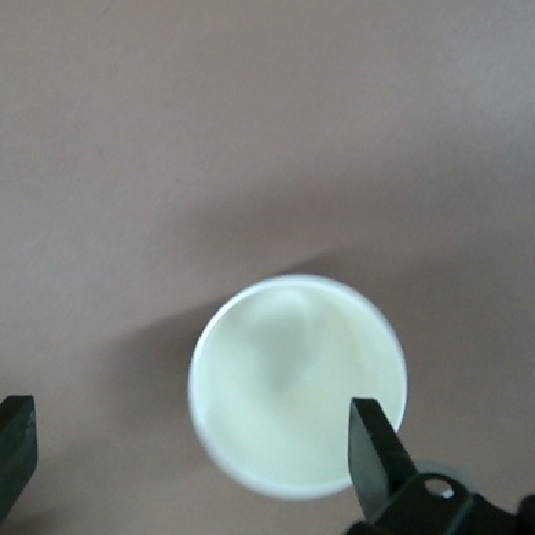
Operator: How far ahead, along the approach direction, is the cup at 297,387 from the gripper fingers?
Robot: It's 103 mm.
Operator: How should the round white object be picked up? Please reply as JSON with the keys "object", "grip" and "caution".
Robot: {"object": "round white cup-like object", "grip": "grasp gently by the rim or around the sides", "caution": "avoid squeezing hard and keep it upright in case it holds something"}
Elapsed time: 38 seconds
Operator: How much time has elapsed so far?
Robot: 38 seconds
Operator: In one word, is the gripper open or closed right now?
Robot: Open
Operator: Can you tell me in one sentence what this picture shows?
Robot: A round, whitish cup-like object, seen from above, sits on a plain brownish-grey surface with the dark fingers of a gripper at the lower edges.
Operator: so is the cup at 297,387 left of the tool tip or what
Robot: no
